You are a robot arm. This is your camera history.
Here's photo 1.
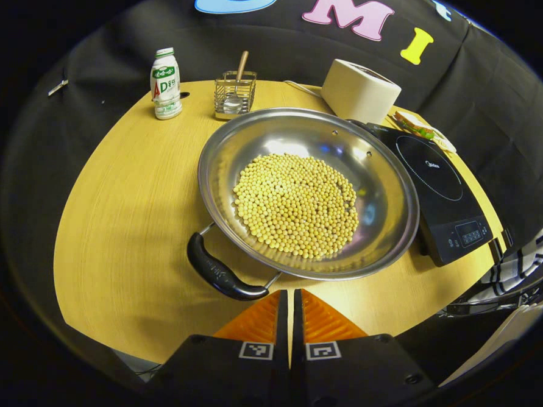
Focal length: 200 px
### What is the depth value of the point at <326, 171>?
11.9 inches.

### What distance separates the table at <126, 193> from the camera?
9.3 inches.

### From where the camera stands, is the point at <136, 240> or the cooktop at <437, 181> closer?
The point at <136, 240>.

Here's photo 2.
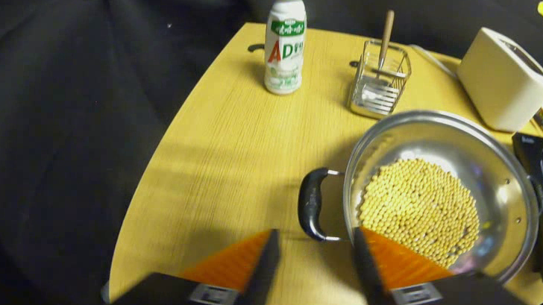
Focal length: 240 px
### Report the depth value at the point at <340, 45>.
20.2 inches.

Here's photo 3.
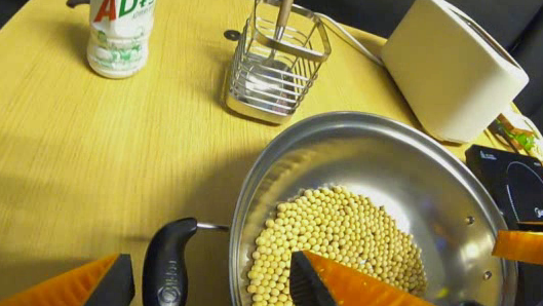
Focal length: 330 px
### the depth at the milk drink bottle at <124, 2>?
8.9 inches.

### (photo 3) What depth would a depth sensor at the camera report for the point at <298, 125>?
9.0 inches.

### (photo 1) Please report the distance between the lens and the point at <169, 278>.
7.3 inches.

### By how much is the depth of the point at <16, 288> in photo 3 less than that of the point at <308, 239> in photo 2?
4.2 inches.

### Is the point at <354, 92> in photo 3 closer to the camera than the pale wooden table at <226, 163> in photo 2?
No.

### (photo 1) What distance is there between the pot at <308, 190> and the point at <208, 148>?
5.9 inches.

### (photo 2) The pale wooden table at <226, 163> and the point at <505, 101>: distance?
20.3 inches.

